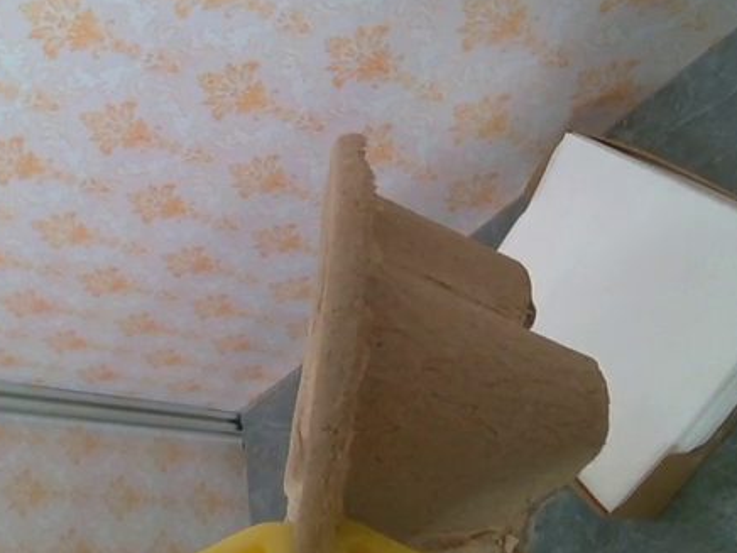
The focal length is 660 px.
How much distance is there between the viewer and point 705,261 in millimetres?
428

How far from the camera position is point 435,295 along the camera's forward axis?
107 millimetres

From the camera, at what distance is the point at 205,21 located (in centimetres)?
43.0

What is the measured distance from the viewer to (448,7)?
454 millimetres

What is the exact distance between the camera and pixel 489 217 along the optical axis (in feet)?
2.169

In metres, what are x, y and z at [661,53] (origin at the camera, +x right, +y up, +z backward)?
(0.216, 0.165, -0.516)

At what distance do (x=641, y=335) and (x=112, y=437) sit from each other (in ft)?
2.359

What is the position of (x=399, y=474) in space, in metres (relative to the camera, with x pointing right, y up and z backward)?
(0.005, -0.029, -0.098)

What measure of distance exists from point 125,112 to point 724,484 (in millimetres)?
481

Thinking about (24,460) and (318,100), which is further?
(24,460)

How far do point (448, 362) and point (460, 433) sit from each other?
11 mm

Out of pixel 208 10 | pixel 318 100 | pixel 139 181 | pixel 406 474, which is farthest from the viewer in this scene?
pixel 139 181

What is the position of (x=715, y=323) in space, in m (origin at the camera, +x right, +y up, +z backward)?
(0.208, -0.029, -0.415)

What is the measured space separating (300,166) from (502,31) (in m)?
0.189

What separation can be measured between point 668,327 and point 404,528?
384mm

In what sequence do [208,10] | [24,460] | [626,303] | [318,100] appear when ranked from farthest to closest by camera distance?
1. [24,460]
2. [318,100]
3. [626,303]
4. [208,10]

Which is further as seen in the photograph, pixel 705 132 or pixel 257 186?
pixel 257 186

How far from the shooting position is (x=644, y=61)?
0.522 meters

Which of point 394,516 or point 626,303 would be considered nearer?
point 394,516

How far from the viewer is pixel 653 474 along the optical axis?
0.421m

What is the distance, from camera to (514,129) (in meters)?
0.563

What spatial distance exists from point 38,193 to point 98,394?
42.5cm

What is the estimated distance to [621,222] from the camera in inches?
18.92
